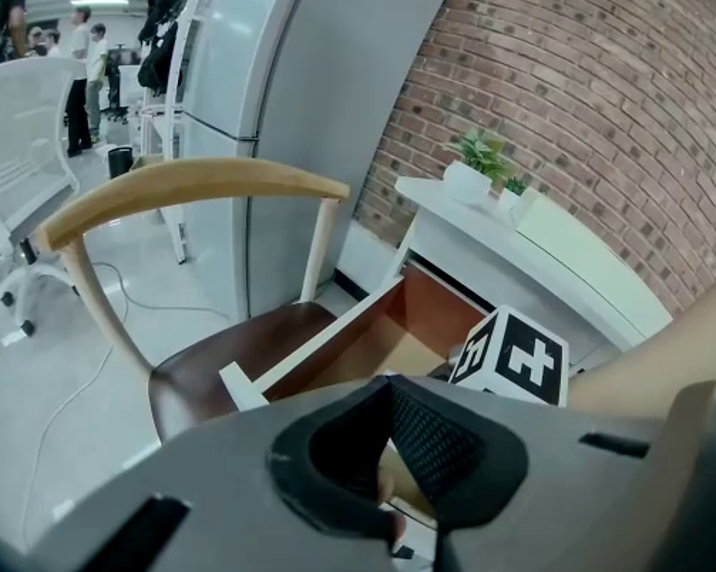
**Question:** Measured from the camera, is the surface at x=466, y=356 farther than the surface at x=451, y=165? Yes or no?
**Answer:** no

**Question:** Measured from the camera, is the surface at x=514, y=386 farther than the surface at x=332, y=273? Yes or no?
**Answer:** no

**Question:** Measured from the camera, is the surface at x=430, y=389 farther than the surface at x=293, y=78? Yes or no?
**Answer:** no

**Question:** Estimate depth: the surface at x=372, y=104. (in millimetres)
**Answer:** 567

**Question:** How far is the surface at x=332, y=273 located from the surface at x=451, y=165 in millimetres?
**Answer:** 1005

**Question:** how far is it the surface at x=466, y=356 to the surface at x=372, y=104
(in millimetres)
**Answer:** 771

